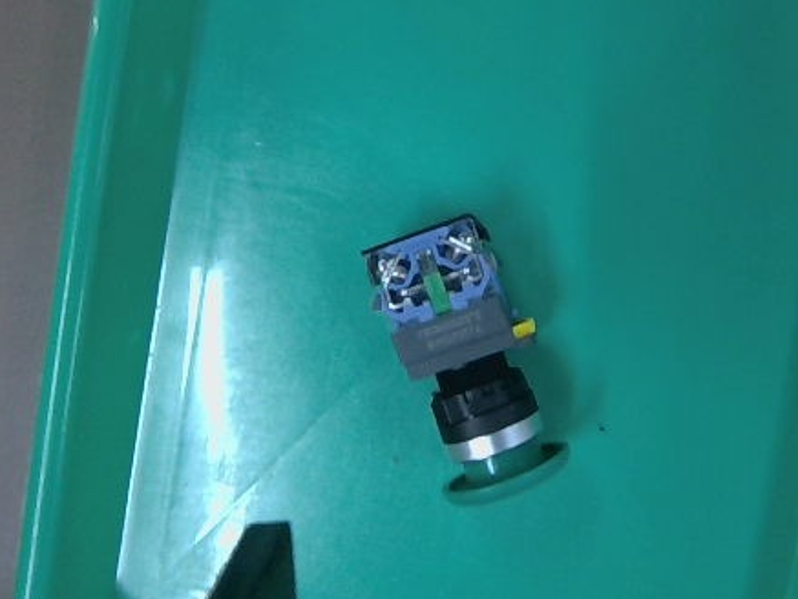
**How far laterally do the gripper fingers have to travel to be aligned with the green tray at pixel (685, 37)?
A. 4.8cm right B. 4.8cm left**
A. 4.8cm right

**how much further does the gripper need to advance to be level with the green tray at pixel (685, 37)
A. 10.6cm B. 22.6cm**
A. 10.6cm

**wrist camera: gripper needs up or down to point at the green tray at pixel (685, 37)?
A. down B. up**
B. up

